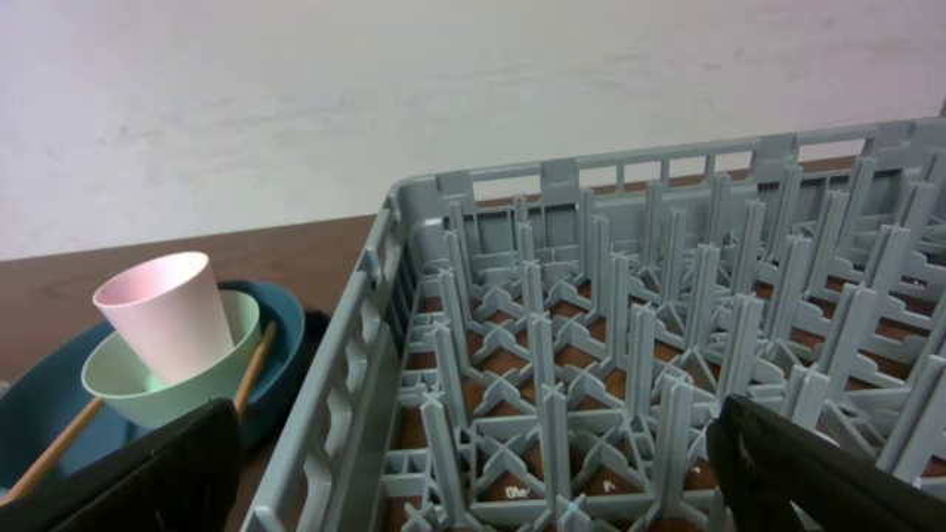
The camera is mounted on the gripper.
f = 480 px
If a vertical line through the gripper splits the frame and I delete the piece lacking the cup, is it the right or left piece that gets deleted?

right

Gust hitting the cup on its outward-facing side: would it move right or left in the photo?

right

